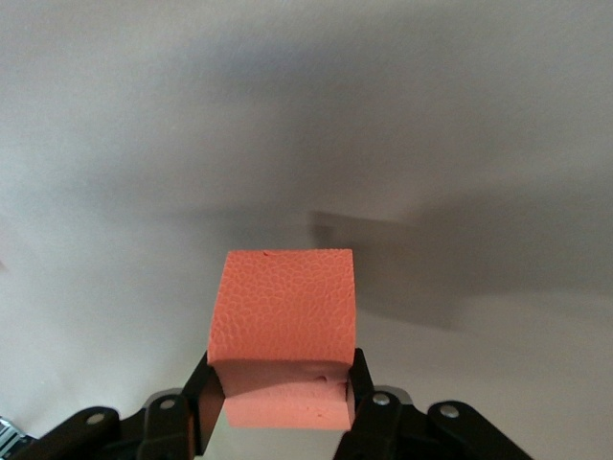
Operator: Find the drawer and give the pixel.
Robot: drawer not found
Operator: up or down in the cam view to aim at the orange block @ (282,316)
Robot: up
